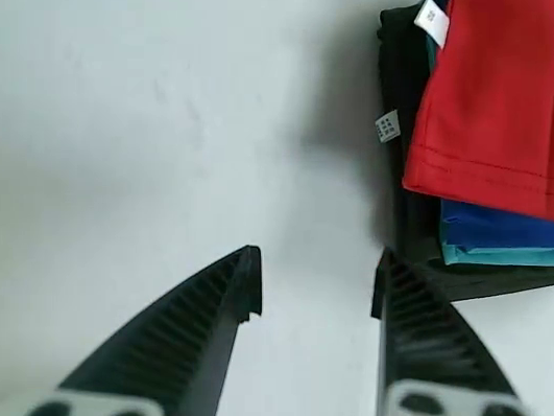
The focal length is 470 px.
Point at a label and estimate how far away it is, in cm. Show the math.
Pixel: (431, 19)
Endpoints: (426, 31), (443, 12)
Apparent size = √((443 − 426)² + (31 − 12)²) = 25 px
Actual size ≈ 1.1 cm
Depth = focal length × actual size ÷ apparent size = 470 × 1.1 ÷ 25 = 20.7 cm
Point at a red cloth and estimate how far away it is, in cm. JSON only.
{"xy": [512, 134], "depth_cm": 20.3}
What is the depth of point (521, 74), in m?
0.21
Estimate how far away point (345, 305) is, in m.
0.26
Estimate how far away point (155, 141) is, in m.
0.27
